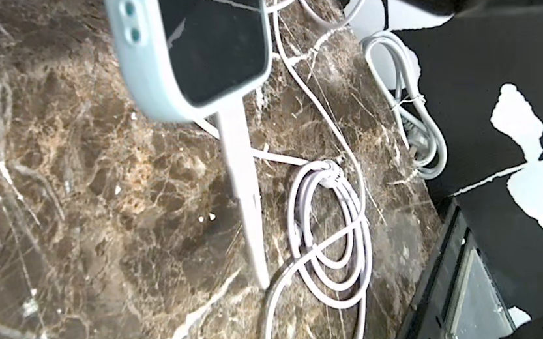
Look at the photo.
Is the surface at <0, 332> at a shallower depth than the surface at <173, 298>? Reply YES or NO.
YES.
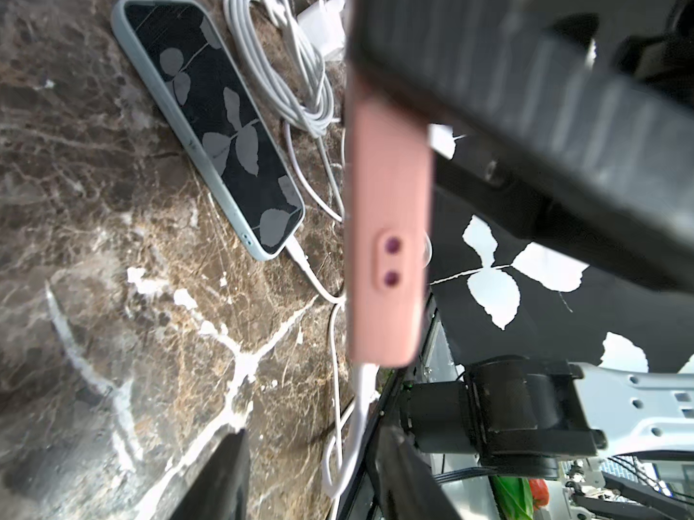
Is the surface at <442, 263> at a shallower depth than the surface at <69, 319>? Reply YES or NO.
NO.
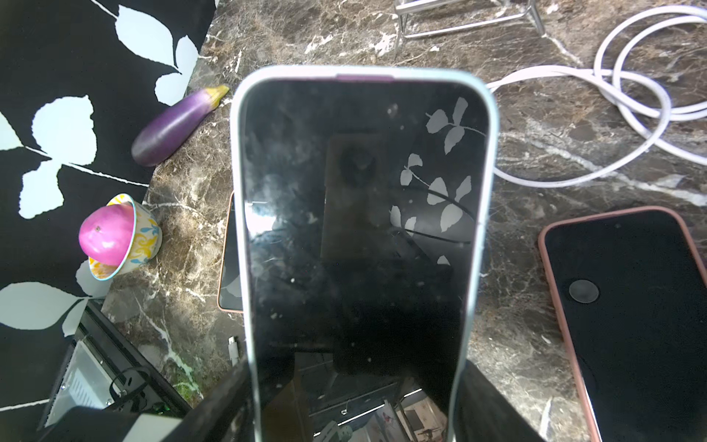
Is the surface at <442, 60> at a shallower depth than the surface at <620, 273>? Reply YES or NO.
NO.
